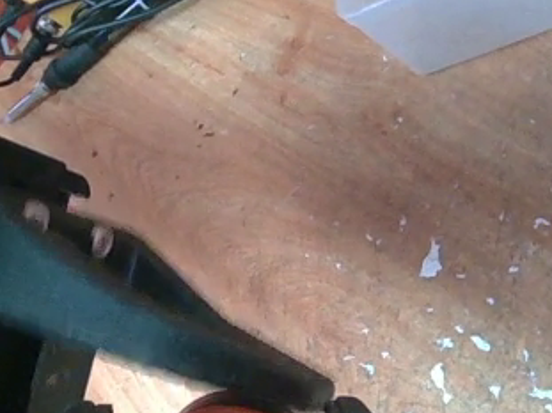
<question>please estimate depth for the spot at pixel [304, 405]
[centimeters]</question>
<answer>Around 10.8 cm.</answer>
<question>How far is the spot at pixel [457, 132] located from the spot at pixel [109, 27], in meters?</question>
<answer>Straight line: 0.292 m.</answer>
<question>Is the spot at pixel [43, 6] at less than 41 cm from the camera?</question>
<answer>nope</answer>
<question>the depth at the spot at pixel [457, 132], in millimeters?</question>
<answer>About 341 mm from the camera.</answer>
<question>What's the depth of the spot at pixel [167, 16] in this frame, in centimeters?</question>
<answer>Close to 51.2 cm.</answer>
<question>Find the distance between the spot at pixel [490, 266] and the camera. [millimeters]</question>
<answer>Around 308 mm.</answer>
